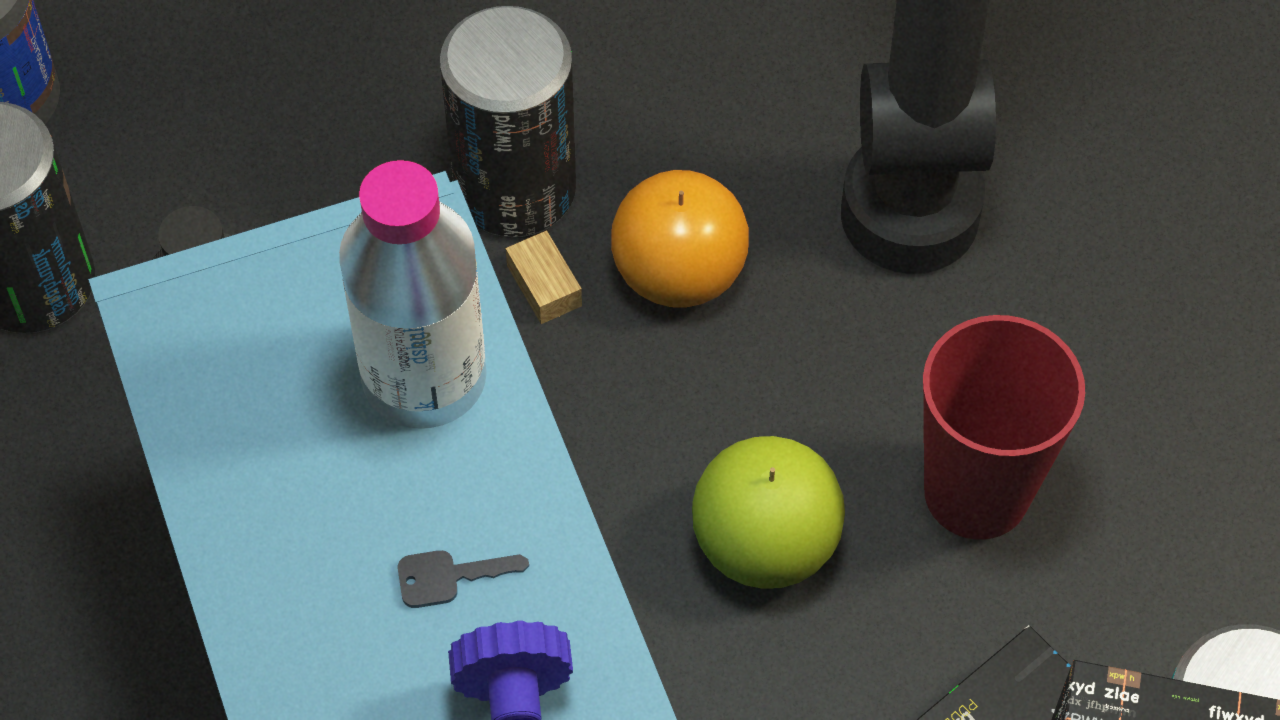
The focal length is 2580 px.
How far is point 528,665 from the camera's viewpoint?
100.1 centimetres

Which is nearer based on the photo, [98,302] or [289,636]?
[289,636]

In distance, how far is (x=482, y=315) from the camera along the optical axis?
1120mm

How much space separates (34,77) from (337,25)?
0.566 feet

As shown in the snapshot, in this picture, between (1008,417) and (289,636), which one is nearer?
(289,636)

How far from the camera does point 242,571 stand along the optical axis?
1058mm

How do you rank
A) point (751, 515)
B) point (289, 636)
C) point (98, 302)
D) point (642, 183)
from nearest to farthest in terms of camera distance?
1. point (289, 636)
2. point (98, 302)
3. point (751, 515)
4. point (642, 183)

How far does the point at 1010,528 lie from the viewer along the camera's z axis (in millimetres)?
1288

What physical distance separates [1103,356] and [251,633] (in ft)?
1.675

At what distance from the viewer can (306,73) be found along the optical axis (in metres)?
1.433

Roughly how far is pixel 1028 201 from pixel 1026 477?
0.736ft

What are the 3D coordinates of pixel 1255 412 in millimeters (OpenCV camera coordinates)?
(316, 27, 1327)

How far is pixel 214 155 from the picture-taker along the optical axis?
1405 millimetres

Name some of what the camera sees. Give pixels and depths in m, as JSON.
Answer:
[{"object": "bottle", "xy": [413, 299], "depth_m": 1.006}, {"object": "cup", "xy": [995, 407], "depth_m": 1.281}]

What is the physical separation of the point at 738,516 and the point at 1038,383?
6.33 inches

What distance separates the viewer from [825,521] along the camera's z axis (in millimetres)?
1232

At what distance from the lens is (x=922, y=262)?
1355 mm

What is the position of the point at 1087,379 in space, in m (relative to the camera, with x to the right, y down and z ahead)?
(0.232, 0.010, 1.336)
